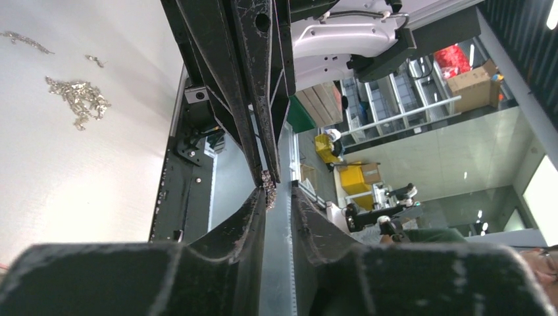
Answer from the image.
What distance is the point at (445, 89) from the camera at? Approximately 380.5 centimetres.
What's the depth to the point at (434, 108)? Approximately 388.4 centimetres.
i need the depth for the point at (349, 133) Approximately 428.5 centimetres.
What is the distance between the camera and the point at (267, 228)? Approximately 74.5 centimetres.
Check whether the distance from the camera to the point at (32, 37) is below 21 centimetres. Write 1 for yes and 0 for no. 0
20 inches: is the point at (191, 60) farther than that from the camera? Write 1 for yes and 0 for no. 0
